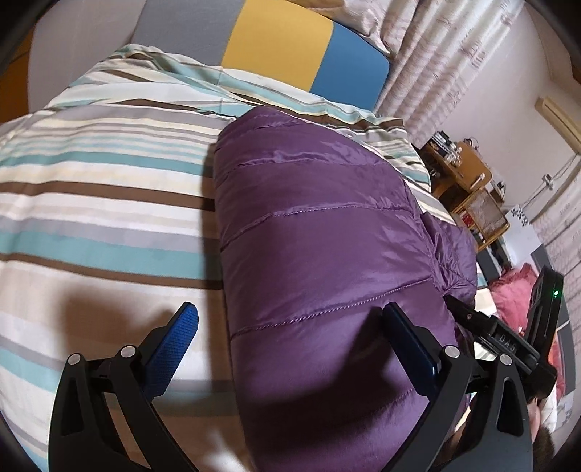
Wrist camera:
1. How far from the camera would you say the surface at [197, 124] is?
approx. 279 millimetres
2. From the camera's point of view, is the surface at [367, 336] more than 70 millimetres away?
yep
3. How far from the camera would you say the surface at [446, 161] is?
approx. 1312 millimetres
4. In terms of depth, which comes first from the camera: the surface at [313, 357] or the surface at [213, 123]?
the surface at [313, 357]
5. Could you check if the surface at [137, 304] is closer to the camera than 60 millimetres?
nope
6. Estimate the distance from the camera to the surface at [395, 238].
approx. 155 millimetres
